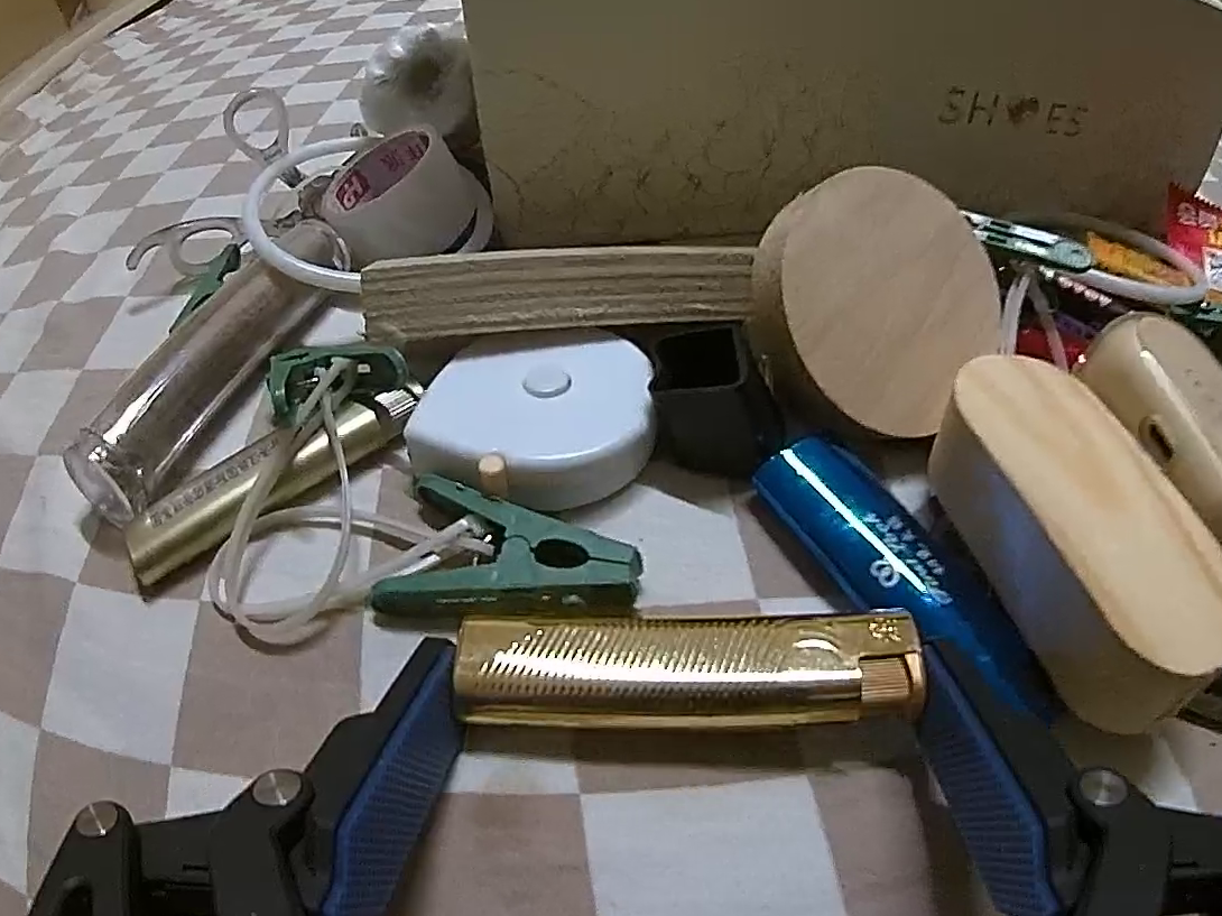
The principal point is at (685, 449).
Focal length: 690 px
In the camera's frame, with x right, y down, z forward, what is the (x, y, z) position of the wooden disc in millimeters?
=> (44, -37, 150)
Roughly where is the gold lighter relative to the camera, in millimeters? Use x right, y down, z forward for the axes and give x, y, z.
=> (0, 32, 106)
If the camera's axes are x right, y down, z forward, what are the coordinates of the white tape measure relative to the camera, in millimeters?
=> (-30, -8, 141)
